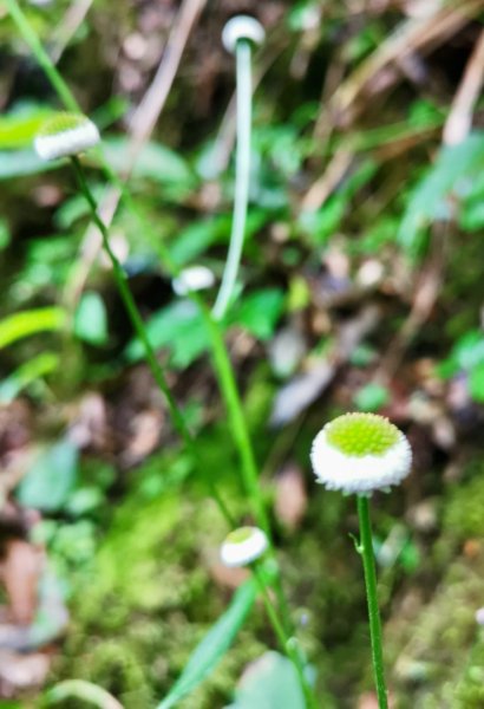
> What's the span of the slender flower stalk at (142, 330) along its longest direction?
About 41 mm.
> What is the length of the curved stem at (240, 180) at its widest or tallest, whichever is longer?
About 33 mm.
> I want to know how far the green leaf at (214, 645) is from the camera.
About 126 mm.
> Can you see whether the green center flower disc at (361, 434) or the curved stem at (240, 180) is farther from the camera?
The curved stem.
